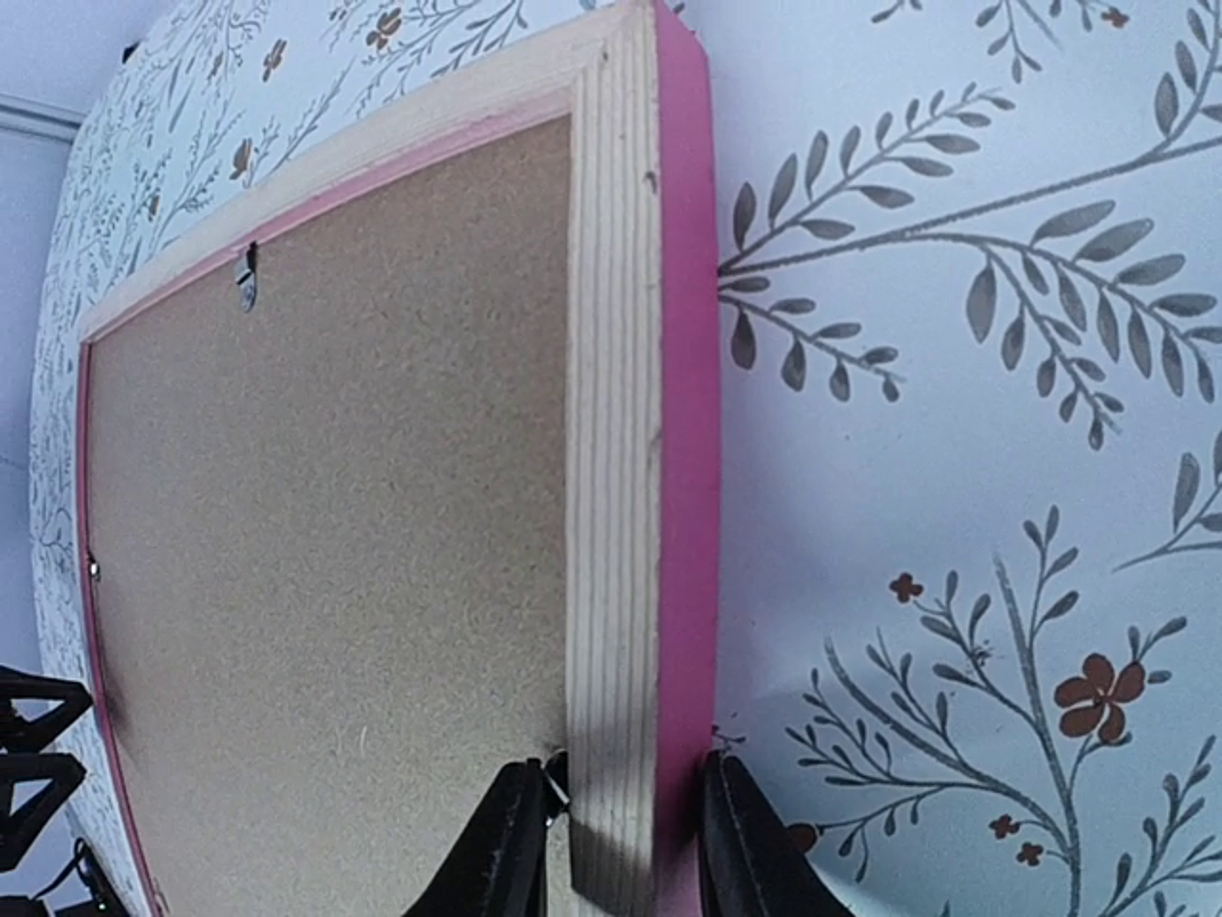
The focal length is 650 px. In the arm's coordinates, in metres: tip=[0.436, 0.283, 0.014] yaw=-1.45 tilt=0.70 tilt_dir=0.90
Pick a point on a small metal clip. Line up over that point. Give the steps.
Small metal clip: pixel (243, 272)
Spot straight below the gripper: (622, 788)
Gap right in the picture: about -0.126 m
Gap up in the picture: about 0.111 m
Picture right, in the arm's axes = (cos(yaw), sin(yaw)) = (cos(-1.45), sin(-1.45)) = (0.121, -0.993)
Picture up, in the arm's axes = (-sin(yaw), cos(yaw)) = (0.993, 0.121)
Move = gap right * picture right + gap up * picture up = -0.126 * (0.121, -0.993) + 0.111 * (0.993, 0.121) = (0.095, 0.139) m
Goal = tip + move = (0.436, 0.283) + (0.095, 0.139) = (0.531, 0.422) m
Distance to move = sqrt(0.095^2 + 0.139^2) = 0.168 m
Already lined up (within 0.02 m)? 0.168 >= 0.02, so no
